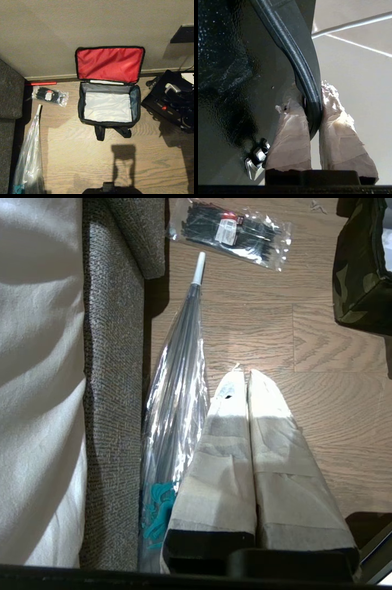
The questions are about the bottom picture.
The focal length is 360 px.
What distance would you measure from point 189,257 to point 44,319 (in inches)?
19.50

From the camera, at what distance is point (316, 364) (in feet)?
2.11

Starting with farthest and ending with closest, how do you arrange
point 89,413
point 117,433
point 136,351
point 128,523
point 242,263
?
point 242,263 → point 136,351 → point 128,523 → point 117,433 → point 89,413

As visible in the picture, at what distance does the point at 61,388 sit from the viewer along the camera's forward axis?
27.4 centimetres

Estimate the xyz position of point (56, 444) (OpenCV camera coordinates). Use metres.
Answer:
(-0.101, 0.036, 0.260)

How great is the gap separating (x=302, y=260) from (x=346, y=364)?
0.714 feet

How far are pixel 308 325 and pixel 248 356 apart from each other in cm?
12.6

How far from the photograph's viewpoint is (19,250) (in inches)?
8.76

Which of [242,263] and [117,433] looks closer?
[117,433]

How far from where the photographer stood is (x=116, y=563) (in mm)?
399

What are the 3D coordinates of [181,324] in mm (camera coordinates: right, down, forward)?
(-28, -126, 652)

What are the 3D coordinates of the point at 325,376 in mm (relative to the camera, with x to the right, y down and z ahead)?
(234, -31, 639)

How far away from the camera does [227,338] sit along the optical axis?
0.66 meters

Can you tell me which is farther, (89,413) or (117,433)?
(117,433)

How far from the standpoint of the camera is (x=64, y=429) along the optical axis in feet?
0.91

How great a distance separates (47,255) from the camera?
256mm

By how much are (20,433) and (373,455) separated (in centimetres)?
57.9

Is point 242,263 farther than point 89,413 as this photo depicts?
Yes

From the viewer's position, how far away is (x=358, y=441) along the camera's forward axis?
618mm

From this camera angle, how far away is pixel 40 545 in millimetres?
238

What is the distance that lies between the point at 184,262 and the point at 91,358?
1.365ft

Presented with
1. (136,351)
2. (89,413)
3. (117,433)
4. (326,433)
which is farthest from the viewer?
(326,433)

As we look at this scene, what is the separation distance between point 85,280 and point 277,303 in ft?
1.36
